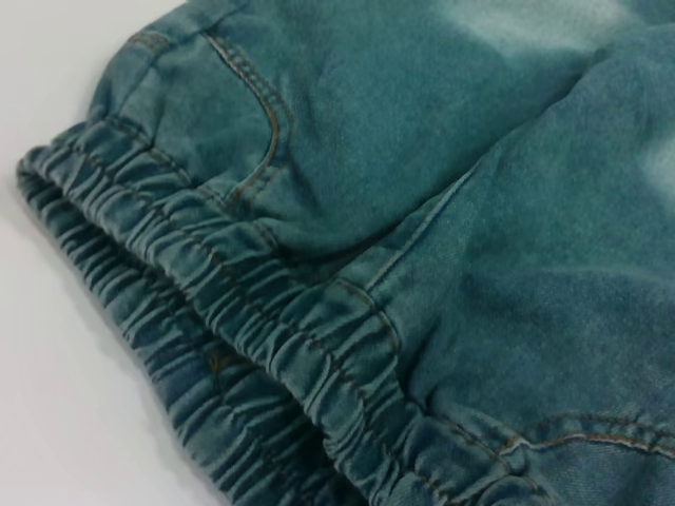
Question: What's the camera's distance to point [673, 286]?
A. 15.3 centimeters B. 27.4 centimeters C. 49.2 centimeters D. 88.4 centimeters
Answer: B. 27.4 centimeters

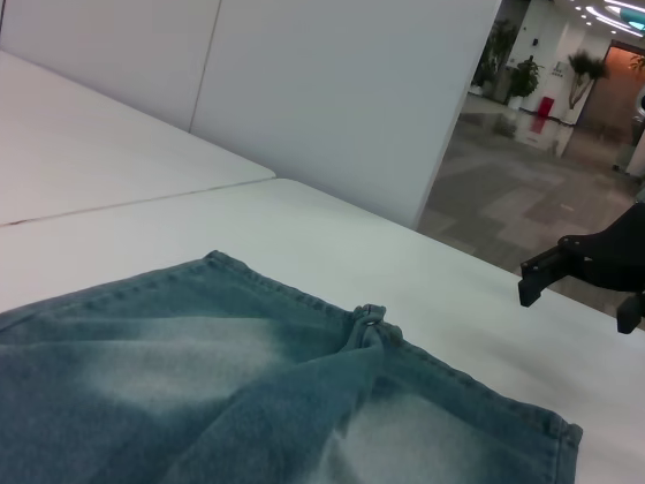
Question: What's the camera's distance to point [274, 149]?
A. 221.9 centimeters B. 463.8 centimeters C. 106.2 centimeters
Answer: C. 106.2 centimeters

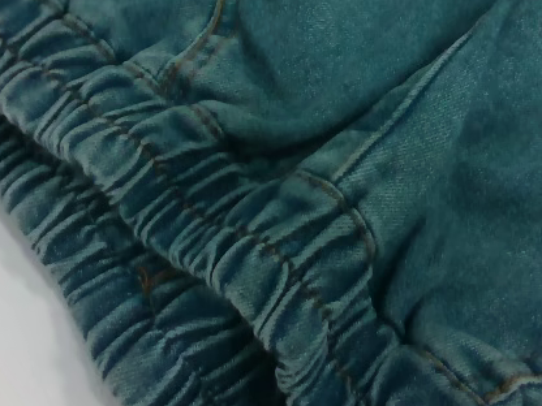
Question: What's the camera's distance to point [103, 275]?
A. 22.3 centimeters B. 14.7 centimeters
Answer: A. 22.3 centimeters

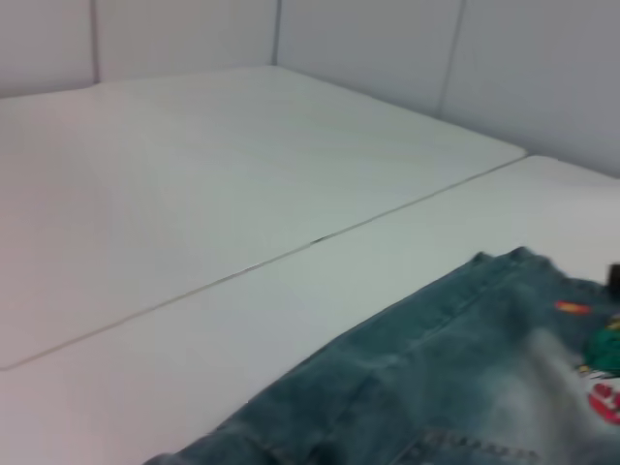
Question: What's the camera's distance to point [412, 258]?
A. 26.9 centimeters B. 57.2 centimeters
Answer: B. 57.2 centimeters

